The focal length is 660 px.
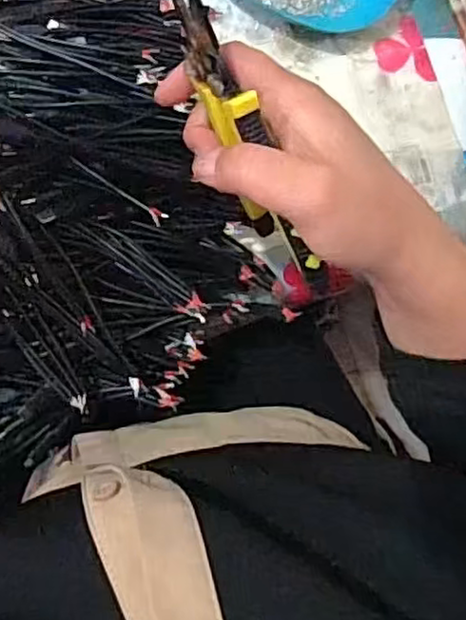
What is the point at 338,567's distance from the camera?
281mm

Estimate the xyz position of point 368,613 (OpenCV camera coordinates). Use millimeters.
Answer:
(42, 97, 265)

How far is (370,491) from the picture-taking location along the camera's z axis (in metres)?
0.315

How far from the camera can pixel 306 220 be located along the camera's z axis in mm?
264

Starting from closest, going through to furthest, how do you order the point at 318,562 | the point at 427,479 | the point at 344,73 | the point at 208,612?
the point at 208,612 → the point at 318,562 → the point at 427,479 → the point at 344,73

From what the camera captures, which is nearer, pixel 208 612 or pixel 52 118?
pixel 208 612

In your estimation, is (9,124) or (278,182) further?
(9,124)

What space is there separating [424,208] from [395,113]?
0.579ft

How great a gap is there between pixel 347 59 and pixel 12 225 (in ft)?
0.822

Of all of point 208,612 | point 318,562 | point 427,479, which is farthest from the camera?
point 427,479

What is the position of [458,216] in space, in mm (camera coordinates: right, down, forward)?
(146, -67, 461)

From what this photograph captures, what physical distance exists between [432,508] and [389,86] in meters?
0.264

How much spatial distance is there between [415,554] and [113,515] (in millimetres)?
113

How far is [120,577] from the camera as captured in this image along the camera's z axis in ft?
0.876

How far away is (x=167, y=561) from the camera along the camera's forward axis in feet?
0.869

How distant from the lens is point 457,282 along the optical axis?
30.1 centimetres

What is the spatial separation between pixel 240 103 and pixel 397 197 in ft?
0.250

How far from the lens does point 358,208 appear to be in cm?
27.3

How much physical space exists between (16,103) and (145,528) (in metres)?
0.216

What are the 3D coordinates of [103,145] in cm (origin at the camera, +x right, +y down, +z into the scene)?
(-7.2, -9.3, 35.5)

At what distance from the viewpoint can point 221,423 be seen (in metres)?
0.416

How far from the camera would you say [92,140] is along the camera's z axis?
35.2cm

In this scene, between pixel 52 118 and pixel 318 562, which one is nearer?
pixel 318 562
